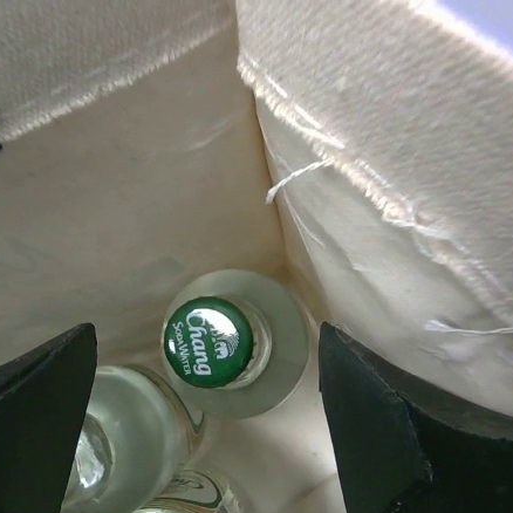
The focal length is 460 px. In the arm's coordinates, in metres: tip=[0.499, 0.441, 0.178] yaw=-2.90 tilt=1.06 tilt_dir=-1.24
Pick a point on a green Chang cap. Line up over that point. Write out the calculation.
Green Chang cap: pixel (209, 340)
Spot straight below the gripper: (204, 335)
Error right in the picture ≈ 0.005 m
Error up in the picture ≈ -0.002 m
Picture right, in the arm's axes = (cos(yaw), sin(yaw)) = (cos(-2.90), sin(-2.90)) = (-0.971, -0.239)
Picture up, in the arm's axes = (-sin(yaw), cos(yaw)) = (0.239, -0.971)
Move = error right × picture right + error up × picture up = 0.005 × (-0.971, -0.239) + (-0.002) × (0.239, -0.971) = (-0.005, 0.001) m
Goal = tip + move = (0.499, 0.441) + (-0.005, 0.001) = (0.494, 0.442) m
Length of the move = √((-0.005)² + 0.001²) = 0.005 m
Lined up already (within 0.02 m)? 0.005 < 0.02, so yes
